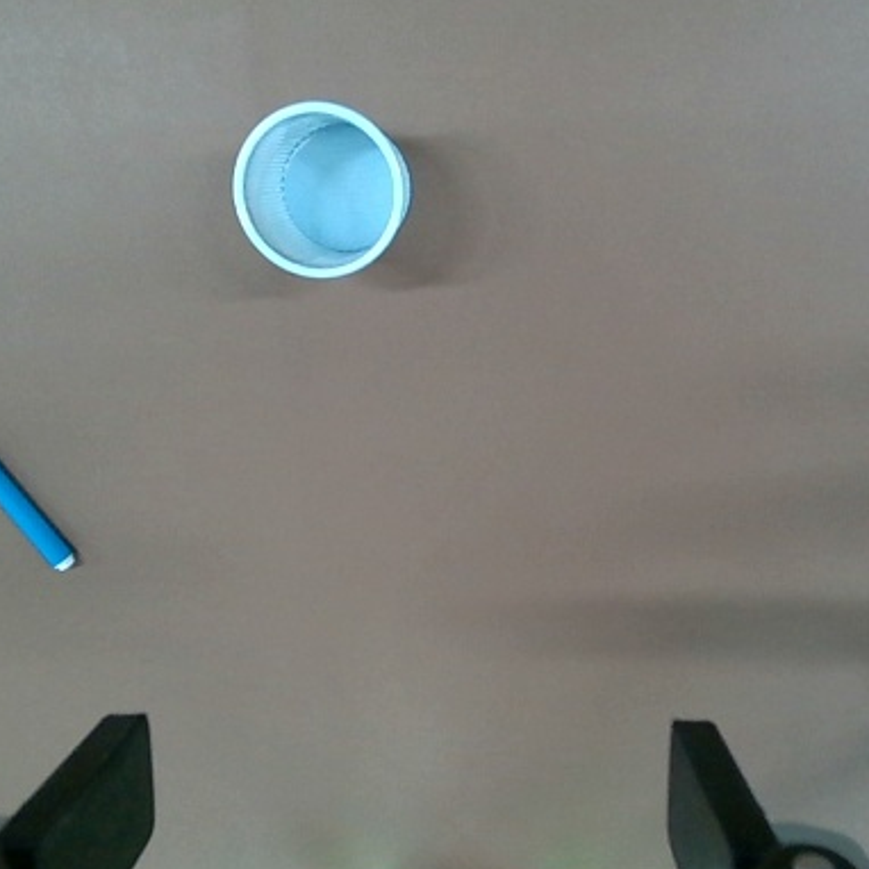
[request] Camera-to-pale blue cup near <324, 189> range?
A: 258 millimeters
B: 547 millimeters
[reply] B
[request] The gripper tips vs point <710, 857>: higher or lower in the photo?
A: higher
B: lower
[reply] A
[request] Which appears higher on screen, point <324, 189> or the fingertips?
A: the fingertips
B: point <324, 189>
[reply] B
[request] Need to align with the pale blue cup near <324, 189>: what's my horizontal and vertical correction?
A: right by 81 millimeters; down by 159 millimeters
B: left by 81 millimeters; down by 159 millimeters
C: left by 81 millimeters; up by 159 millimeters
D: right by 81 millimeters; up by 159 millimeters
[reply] C
